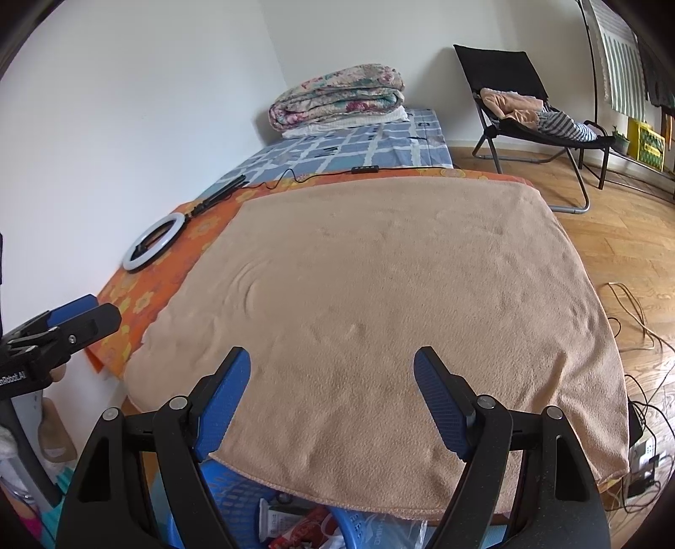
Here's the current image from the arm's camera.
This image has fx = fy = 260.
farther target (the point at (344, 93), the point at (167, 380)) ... The point at (344, 93).
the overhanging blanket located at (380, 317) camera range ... 27.1 cm.
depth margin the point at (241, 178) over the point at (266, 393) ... 48.5 cm.
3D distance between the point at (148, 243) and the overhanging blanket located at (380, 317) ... 73.8 cm.
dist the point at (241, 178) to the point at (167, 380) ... 63.8 cm.
